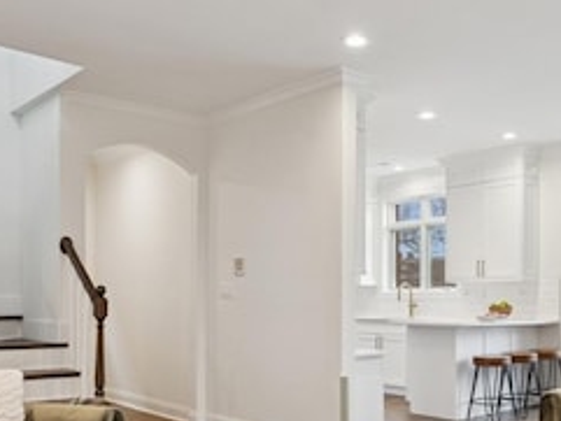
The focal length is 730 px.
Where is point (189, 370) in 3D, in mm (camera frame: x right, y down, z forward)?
(-799, 1462, 6592)

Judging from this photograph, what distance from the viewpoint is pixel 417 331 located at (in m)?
6.99

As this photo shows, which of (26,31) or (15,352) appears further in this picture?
(15,352)

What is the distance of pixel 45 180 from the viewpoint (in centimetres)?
642

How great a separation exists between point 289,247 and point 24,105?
2904 mm

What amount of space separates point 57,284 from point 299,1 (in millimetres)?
3266

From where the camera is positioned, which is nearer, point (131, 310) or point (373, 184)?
point (131, 310)

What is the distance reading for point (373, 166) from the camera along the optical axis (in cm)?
898

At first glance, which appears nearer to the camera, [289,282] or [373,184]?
[289,282]

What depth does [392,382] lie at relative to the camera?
839 centimetres

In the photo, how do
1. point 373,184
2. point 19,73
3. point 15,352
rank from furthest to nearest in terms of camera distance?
point 373,184, point 19,73, point 15,352

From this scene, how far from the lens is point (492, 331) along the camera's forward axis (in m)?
6.96

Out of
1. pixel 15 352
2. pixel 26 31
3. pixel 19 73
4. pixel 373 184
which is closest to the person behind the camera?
pixel 26 31

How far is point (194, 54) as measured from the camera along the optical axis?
16.3 feet

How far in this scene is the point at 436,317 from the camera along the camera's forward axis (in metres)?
8.54

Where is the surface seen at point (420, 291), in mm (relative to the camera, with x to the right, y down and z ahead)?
(1743, 1019, 8895)

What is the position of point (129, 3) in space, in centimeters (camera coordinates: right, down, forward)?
(-77, -106, 417)

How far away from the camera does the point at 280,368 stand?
543 cm

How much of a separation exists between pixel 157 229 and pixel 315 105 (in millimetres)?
2718

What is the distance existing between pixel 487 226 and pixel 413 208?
176 centimetres

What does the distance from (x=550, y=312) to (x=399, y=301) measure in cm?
223

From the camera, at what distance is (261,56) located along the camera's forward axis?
4.94 meters

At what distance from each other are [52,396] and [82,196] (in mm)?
1606
